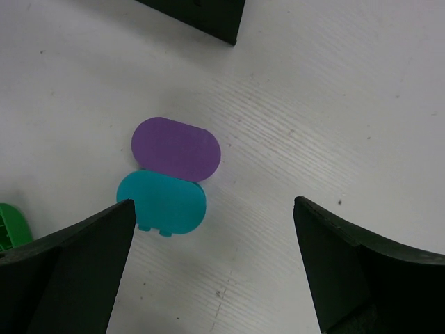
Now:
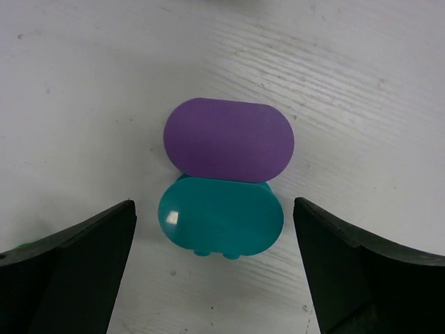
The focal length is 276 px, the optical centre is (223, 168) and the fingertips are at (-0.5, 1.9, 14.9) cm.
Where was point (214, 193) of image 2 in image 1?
[159, 184]
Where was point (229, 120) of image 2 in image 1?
[179, 135]
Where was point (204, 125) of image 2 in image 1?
[161, 136]
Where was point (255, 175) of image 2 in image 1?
[190, 176]
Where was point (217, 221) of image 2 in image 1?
[159, 205]
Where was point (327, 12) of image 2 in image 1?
[261, 79]
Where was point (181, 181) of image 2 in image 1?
[137, 172]
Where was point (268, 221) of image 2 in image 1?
[195, 210]
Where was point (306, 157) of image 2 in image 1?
[234, 175]
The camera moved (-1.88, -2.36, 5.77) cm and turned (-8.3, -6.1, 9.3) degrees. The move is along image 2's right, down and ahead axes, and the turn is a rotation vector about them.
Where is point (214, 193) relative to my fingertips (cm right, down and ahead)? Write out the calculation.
Same point in image 1: (159, 184)
Lens distortion: small
With the camera's turn undone = (159, 184) rotated by (8.3, 6.1, -9.3) degrees = (189, 152)
Disparity in y = 152 − 193 = -41 px
Pixels from centre = 152 − 168 = -16 px
Depth = (focal length × move down − pixels from centre × move ahead) / disparity = (276 × (-2.36) − (-16) × 5.77) / (-41) = (-651.36 − (-92.32)) / (-41) = -559.04 / (-41) = 13.6 cm
Right of the camera = (x − centre x) × depth / focal length = (214 − 223) × 13.6 / 276 = -0.4 cm
Down from the camera = (y − centre y) × depth / focal length = (193 − 168) × 13.6 / 276 = 1.2 cm
Offset = (right, down, depth) − fingertips = (-0.4, 1.2, 13.6) − (-0.5, 1.9, 14.9) = (0.1, -0.7, -1.3) cm
If I closed now, would that point be between the fingertips? maybe
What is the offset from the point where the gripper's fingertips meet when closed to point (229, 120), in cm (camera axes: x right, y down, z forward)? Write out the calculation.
Same point in image 1: (179, 135)
Lens distortion: small
With the camera's turn undone = (179, 135) rotated by (8.3, 6.1, -9.3) degrees = (200, 100)
Disparity in x = 200 − 229 = -29 px
Pixels from centre = 200 − 223 = -23 px
Depth = (focal length × move right − pixels from centre × move ahead) / disparity = (276 × (-1.88) − (-23) × 5.77) / (-29) = (-518.88 − (-132.71)) / (-29) = -386.17 / (-29) = 13.3 cm
Right of the camera = (x − centre x) × depth / focal length = (229 − 223) × 13.3 / 276 = 0.3 cm
Down from the camera = (y − centre y) × depth / focal length = (120 − 168) × 13.3 / 276 = -2.3 cm
Offset = (right, down, depth) − fingertips = (0.3, -2.3, 13.3) − (-0.5, 1.9, 14.9) = (0.8, -4.2, -1.6) cm
If I closed now, would that point be between the fingertips? no
